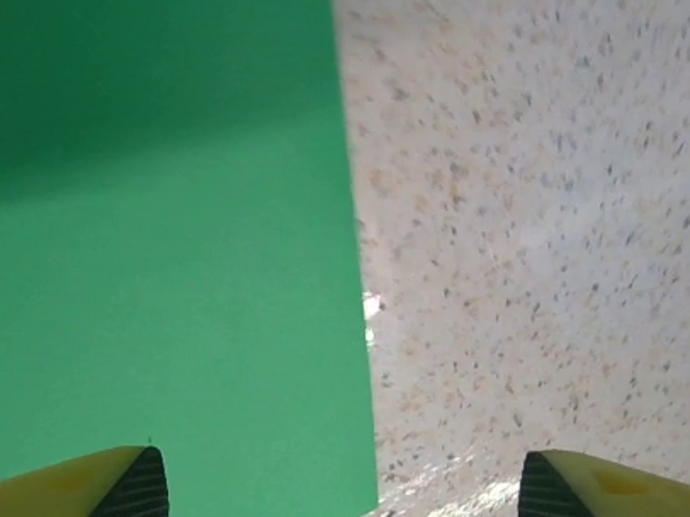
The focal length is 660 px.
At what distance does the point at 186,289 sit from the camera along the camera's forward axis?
163 mm

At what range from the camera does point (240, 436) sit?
18.1cm

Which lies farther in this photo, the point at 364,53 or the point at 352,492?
the point at 352,492

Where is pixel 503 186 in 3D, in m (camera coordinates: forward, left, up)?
(0.200, -0.048, 0.022)

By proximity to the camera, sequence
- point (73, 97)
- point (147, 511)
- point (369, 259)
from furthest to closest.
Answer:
point (369, 259) → point (73, 97) → point (147, 511)

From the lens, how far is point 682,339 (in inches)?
10.21

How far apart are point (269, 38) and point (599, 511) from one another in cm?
12.4

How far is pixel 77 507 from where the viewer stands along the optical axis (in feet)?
0.232

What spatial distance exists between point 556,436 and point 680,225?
0.089 m

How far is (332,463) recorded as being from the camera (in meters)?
0.198

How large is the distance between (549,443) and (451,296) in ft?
0.256

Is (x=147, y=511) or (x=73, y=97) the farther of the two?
(x=73, y=97)

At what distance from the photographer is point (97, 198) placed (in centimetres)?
14.8

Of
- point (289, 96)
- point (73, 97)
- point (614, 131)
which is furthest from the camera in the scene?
point (614, 131)

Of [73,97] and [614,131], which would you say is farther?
[614,131]

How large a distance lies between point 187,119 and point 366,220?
0.056m

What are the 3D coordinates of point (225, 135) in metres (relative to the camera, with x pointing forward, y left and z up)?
(0.157, 0.029, 0.030)

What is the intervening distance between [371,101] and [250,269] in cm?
5.4

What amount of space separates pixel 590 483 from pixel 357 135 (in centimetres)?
11.5

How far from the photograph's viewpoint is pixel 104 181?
14.7 centimetres

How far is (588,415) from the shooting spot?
0.245 m

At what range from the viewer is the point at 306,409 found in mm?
189

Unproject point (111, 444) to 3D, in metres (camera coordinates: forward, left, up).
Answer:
(0.165, 0.058, -0.046)
